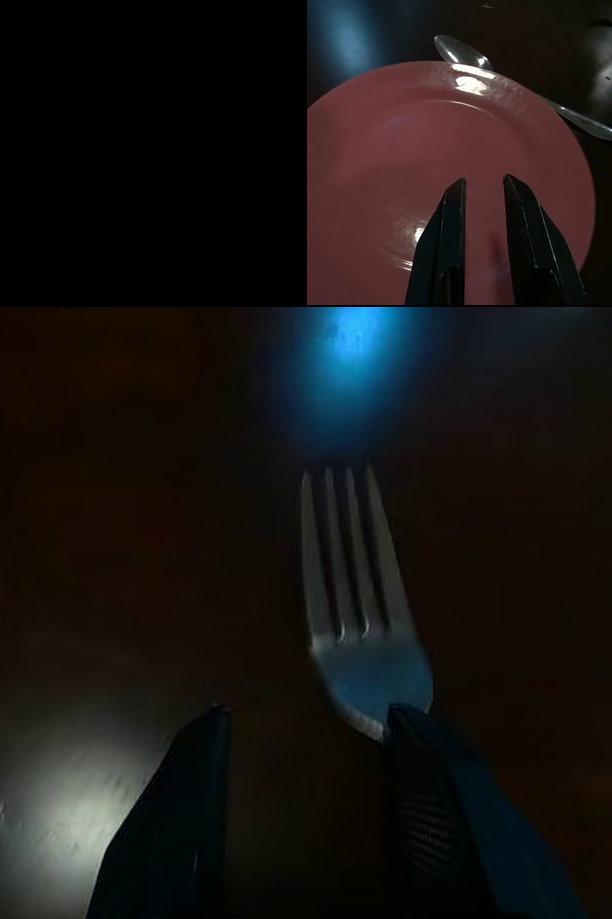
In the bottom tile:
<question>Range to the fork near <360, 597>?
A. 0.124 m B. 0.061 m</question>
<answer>A</answer>
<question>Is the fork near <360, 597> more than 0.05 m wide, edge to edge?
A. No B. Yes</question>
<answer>A</answer>
